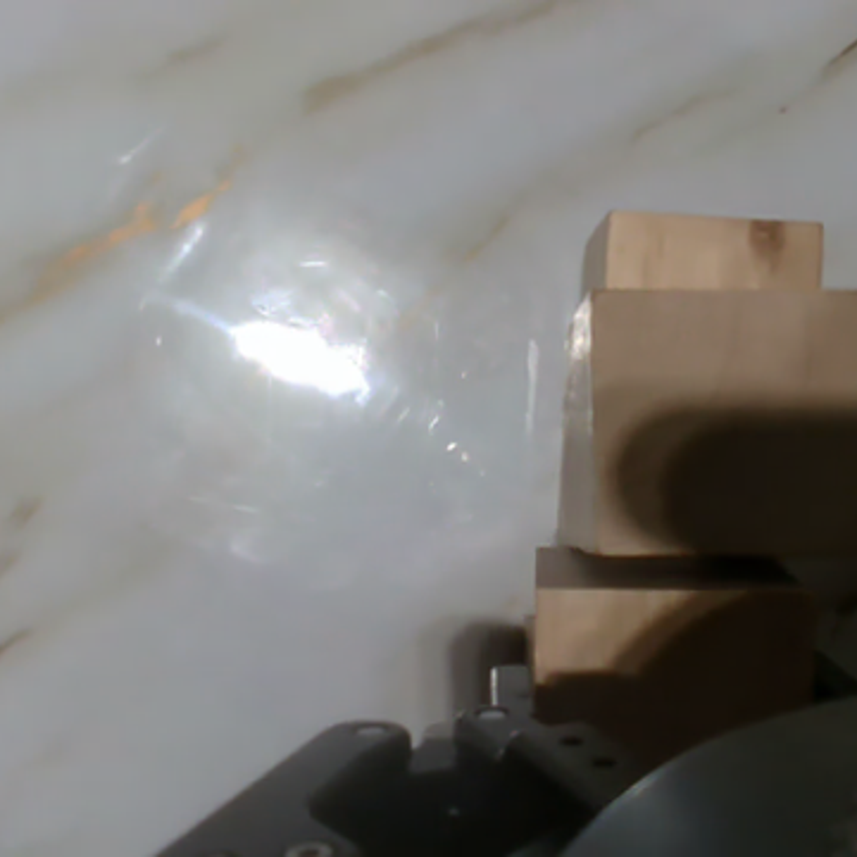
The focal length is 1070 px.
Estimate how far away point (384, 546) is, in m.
0.291
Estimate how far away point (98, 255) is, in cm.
28.7
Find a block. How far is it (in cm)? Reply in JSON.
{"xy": [712, 405], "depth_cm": 19.1}
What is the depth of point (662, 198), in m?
0.289
